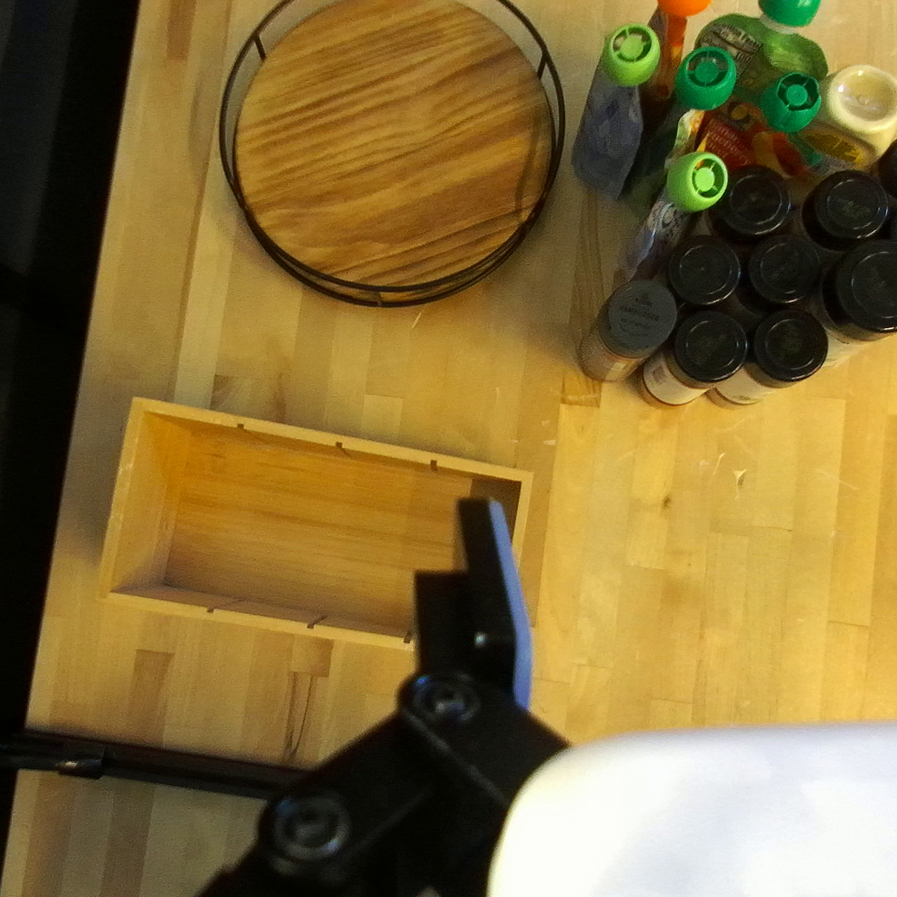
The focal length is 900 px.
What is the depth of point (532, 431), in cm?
64.0
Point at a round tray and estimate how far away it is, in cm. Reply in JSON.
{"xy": [390, 118], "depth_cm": 64.2}
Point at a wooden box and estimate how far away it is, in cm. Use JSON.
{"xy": [282, 520], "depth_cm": 63.9}
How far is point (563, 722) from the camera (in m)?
0.620
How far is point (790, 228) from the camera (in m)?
0.541
